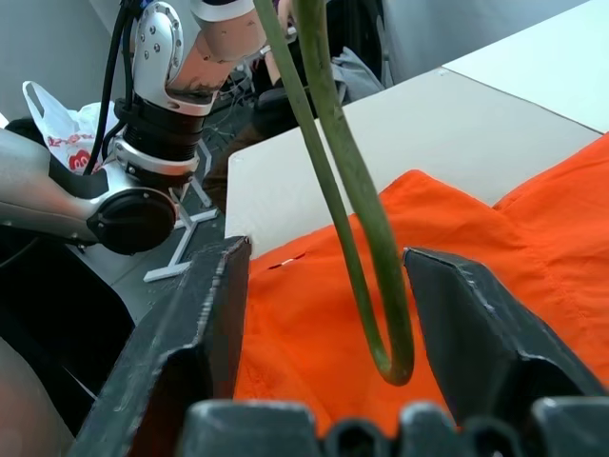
> Determine whether point (444, 232) is positioned at a distance of less than 10cm from the camera. (yes/no)
no
> Can you tell me whether point (453, 387) or point (163, 28) is closer to the camera? Use a full sentence.
Point (453, 387) and point (163, 28) differ in depth, and the closer of them is point (453, 387).
> Taking 10cm as the threshold, is point (168, 101) beyond it from the camera? (yes/no)
yes
> Along the viewing direction, how far away is point (38, 206) in centimeters? Use a full sentence.
Point (38, 206) appears at a camera distance of 28.4cm.
> How far is point (243, 292) from point (38, 206) in centimeters? Use a full sentence.
The distance of point (243, 292) from point (38, 206) is about 27.2cm.
> From the camera's point of view, is point (556, 348) or point (243, 292) farther away? Use a full sentence.
Of point (243, 292) and point (556, 348), the more remote from the camera is point (243, 292).
